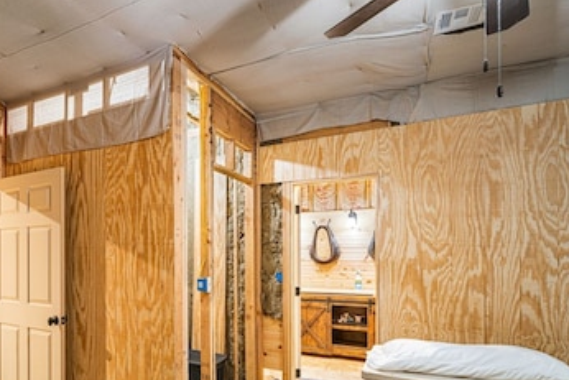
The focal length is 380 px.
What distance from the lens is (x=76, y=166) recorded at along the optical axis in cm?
282

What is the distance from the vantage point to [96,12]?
225 centimetres

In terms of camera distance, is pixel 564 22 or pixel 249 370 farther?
pixel 249 370

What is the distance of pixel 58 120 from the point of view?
294 cm

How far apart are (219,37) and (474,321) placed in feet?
9.44

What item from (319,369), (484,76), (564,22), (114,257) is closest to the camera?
(114,257)

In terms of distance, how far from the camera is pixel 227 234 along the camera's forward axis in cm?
408

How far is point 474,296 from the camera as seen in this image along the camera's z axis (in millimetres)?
3400

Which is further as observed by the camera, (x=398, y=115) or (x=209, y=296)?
(x=398, y=115)

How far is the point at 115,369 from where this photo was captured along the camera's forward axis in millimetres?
2464

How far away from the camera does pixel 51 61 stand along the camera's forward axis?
2658 mm

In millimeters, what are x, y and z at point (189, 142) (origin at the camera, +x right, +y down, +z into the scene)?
(-1085, -519, 4280)

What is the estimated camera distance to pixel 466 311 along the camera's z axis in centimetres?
339

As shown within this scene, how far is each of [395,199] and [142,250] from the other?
7.32ft

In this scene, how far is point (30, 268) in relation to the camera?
8.79ft

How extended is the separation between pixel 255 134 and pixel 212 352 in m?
2.31

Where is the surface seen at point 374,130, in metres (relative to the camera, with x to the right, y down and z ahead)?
(0.71, -0.48, 3.81)

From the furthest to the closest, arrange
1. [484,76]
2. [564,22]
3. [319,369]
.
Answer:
[319,369]
[484,76]
[564,22]

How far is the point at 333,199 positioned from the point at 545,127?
9.60 ft

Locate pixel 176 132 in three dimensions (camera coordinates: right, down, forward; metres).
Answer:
(-0.75, -0.39, 2.62)

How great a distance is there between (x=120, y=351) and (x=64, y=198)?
126 centimetres

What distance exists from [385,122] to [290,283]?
1686 mm

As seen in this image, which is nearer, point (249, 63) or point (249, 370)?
point (249, 63)
